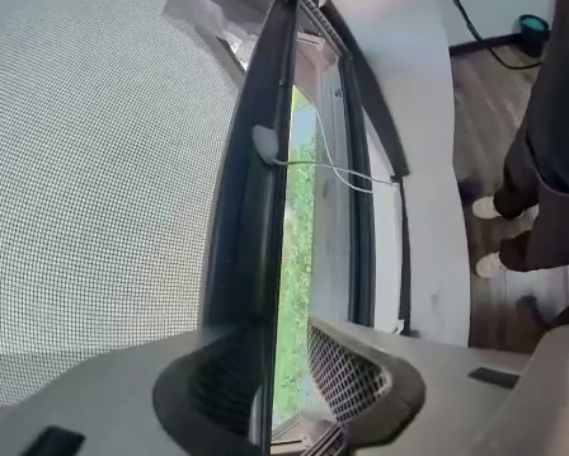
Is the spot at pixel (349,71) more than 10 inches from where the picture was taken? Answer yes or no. yes
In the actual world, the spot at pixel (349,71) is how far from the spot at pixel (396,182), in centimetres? 82.0 centimetres
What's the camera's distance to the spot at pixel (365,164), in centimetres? 32.7 centimetres
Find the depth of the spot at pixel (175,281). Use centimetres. 33.9 centimetres
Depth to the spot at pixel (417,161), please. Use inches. 34.4 inches
